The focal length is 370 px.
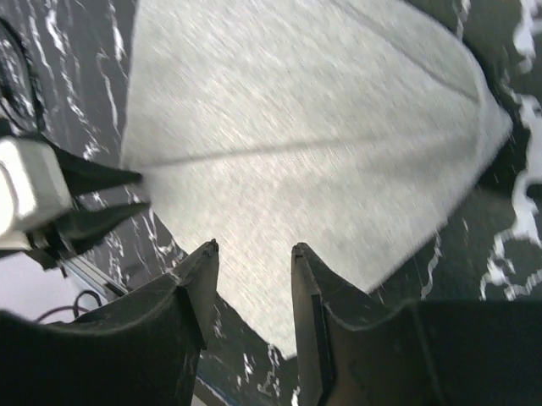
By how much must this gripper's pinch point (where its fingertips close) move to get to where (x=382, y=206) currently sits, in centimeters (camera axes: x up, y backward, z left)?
(1.7, -5.7, -7.0)

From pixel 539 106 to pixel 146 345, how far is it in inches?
6.51

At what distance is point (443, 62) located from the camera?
15.9 cm

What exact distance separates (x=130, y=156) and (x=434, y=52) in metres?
0.296

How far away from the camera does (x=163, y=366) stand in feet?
0.243

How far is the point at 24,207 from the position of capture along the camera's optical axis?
0.186 meters

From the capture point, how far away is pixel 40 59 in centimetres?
43.7

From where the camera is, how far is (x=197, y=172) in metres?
0.305

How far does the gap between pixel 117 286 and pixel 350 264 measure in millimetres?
463

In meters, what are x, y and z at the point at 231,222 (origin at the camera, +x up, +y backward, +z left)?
(-0.016, -0.299, 0.032)

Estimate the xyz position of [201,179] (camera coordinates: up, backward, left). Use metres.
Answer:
(0.019, -0.305, 0.058)

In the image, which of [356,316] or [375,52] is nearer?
[356,316]

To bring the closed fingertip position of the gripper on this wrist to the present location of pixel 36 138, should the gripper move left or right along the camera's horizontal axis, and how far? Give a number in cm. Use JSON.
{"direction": "left", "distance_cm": 12.3}

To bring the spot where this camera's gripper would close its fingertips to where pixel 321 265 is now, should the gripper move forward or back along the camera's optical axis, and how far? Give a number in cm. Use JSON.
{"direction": "back", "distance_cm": 3.5}

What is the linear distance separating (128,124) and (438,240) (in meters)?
0.286

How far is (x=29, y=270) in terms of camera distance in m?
0.691

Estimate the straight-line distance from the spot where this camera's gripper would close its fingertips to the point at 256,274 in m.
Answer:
0.155

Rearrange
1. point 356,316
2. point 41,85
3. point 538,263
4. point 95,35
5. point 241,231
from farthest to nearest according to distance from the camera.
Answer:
point 41,85 > point 95,35 > point 241,231 > point 538,263 > point 356,316

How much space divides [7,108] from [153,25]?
0.434m

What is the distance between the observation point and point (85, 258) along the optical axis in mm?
635

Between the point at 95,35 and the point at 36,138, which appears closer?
the point at 36,138

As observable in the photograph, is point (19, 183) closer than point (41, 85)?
Yes

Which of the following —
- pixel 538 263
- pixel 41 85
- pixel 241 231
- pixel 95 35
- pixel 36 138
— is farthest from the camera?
pixel 41 85

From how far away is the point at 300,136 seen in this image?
0.224m

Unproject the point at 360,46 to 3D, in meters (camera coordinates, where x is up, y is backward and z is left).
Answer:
(0.076, -0.178, -0.043)

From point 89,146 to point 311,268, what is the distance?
414mm

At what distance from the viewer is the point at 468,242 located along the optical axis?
0.185 metres
